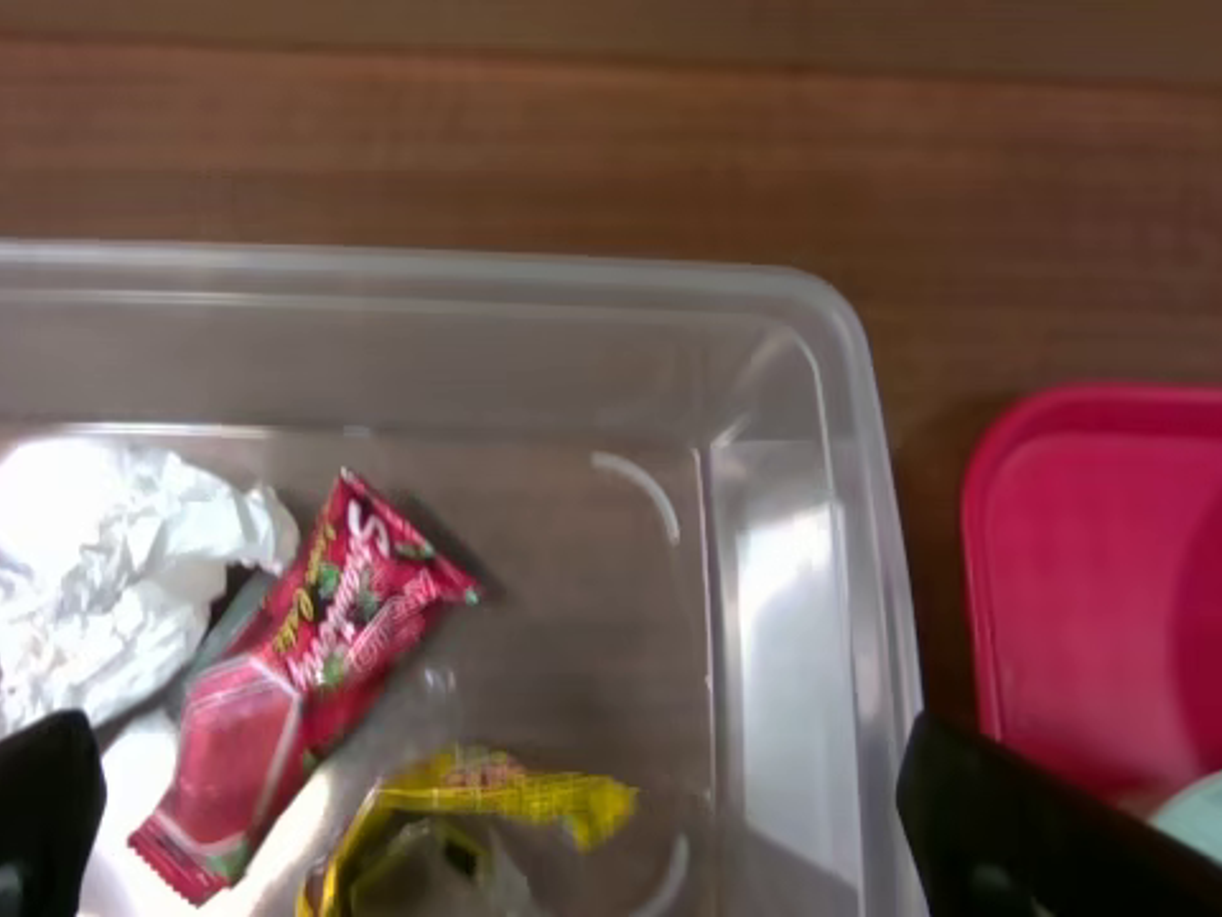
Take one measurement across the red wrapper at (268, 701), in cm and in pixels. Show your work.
True size: about 11.6 cm
Opposite edges: (140, 853), (414, 528)
Size in pixels = sqrt((414 - 140)^2 + (853 - 528)^2) = 425 px
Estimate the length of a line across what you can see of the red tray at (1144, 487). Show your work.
True size: about 12.9 cm
Opposite edges: (1141, 388), (1141, 793)
Size in pixels = 793 - 388 = 405 px
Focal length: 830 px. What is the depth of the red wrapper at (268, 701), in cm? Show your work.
Distance from the camera = focal length * true size / size in pixels = 830 * 11.6 / 425 = 22.7 cm
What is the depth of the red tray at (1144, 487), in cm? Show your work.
Distance from the camera = focal length * true size / size in pixels = 830 * 12.9 / 405 = 26.4 cm
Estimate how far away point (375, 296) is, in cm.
18.8
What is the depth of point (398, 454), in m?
0.273
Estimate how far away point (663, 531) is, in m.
0.268
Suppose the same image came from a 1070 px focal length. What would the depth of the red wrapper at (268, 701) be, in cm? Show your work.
Distance from the camera = focal length * true size / size in pixels = 1070 * 11.6 / 425 = 29.2 cm
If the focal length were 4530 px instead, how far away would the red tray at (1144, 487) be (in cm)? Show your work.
Distance from the camera = focal length * true size / size in pixels = 4530 * 12.9 / 405 = 144.3 cm
